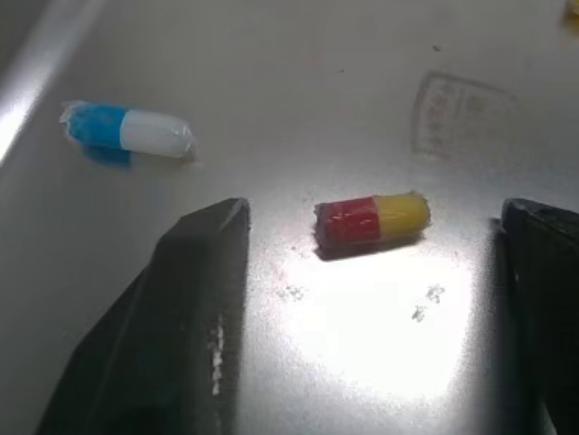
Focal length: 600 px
Input: the depth at the blue-white capsule at <129, 126> in inches? Tell me briefly. It may not be in the frame, in which case answer "unknown".
Output: Roughly 4.3 inches from the viewpoint.
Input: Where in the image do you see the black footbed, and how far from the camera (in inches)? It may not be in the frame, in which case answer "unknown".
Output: unknown
